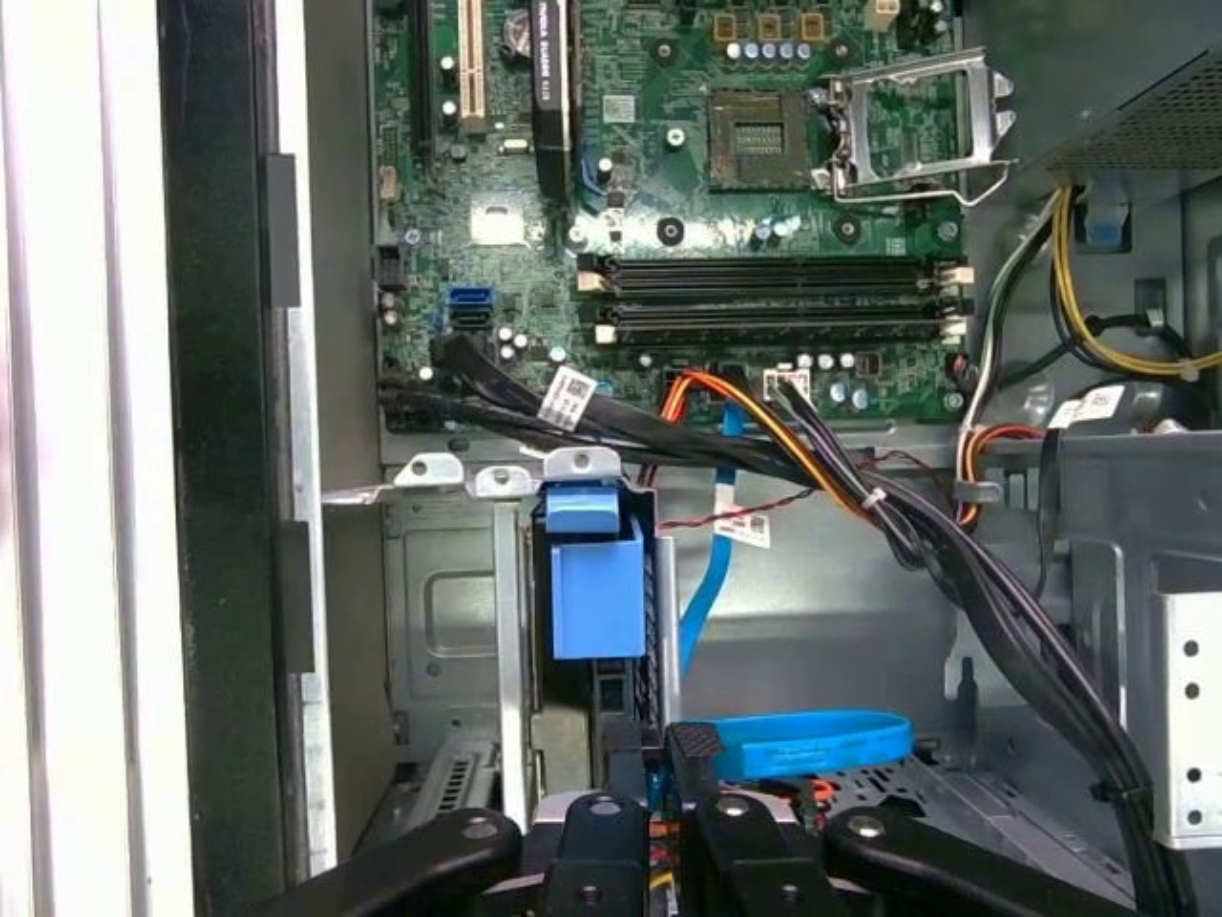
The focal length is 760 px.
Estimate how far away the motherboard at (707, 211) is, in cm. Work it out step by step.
Actual span: about 24.4 cm
Edge pixels: (377, 211), (961, 211)
Apparent span = 961 - 377 = 584 px
Depth = focal length * actual span / apparent span = 760 * 24.4 / 584 = 31.8 cm
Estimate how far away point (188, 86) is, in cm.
15.0
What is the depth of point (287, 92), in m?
0.157
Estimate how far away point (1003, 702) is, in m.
0.280
